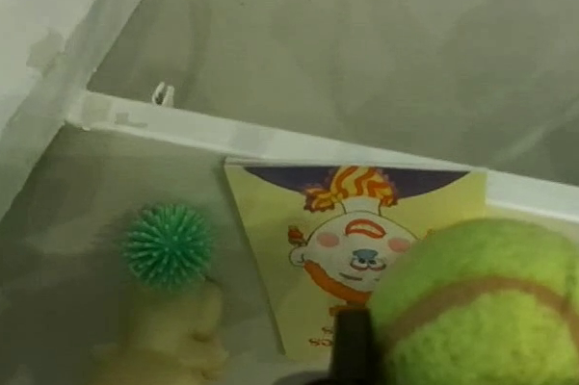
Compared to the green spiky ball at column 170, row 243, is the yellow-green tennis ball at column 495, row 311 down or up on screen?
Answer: down
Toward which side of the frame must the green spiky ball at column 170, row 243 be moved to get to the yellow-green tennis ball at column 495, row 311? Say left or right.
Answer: right
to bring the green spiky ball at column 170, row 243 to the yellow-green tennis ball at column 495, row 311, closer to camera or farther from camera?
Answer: closer
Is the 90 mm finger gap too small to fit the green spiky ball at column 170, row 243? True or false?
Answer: false
